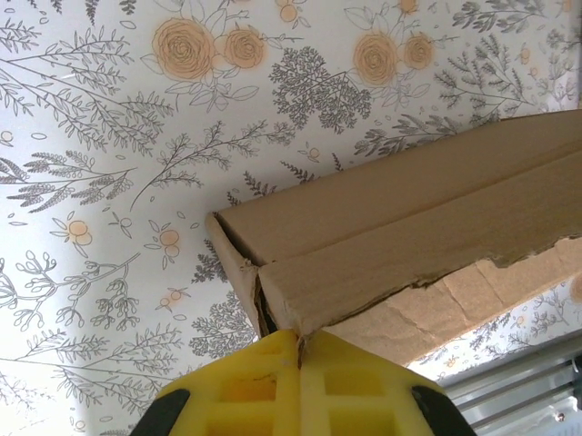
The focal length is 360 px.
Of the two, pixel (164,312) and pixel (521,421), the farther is pixel (521,421).
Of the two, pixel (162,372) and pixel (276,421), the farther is pixel (162,372).
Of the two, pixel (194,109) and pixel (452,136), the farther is pixel (452,136).
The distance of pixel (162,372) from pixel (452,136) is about 30.7 centimeters.
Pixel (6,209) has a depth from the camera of 21.8 centimeters.
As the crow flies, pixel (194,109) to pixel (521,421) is 48.4 centimeters.
